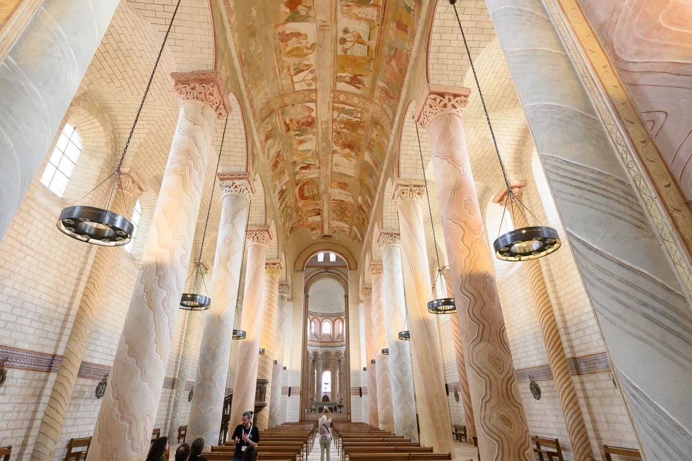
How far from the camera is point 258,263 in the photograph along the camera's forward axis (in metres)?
11.3

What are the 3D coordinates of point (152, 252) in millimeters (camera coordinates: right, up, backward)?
(-2469, -275, -4585)

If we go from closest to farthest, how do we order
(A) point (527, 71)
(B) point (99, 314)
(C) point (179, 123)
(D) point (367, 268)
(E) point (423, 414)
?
(A) point (527, 71), (C) point (179, 123), (E) point (423, 414), (B) point (99, 314), (D) point (367, 268)

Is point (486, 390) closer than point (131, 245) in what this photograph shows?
Yes

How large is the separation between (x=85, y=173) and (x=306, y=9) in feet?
20.1

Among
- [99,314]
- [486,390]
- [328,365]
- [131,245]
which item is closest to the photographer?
[486,390]

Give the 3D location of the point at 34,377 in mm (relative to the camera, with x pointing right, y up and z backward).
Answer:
(-5820, -2731, -6626)

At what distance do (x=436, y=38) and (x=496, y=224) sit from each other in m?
6.60

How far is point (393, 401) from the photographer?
9.63m

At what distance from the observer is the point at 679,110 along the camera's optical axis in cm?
189

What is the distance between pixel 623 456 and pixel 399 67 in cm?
856

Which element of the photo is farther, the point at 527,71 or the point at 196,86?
the point at 196,86

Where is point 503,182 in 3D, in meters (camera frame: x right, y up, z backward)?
(4.29, 1.32, -10.46)

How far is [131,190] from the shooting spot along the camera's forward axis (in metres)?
8.91

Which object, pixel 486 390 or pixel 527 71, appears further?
pixel 486 390

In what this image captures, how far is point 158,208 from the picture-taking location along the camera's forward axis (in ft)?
16.1

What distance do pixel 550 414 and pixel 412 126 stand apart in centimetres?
743

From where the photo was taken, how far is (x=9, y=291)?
6.10 metres

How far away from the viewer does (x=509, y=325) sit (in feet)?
36.0

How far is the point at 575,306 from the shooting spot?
821cm

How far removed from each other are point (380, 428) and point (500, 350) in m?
10.2

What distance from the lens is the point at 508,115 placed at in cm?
918

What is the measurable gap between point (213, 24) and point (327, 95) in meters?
4.61
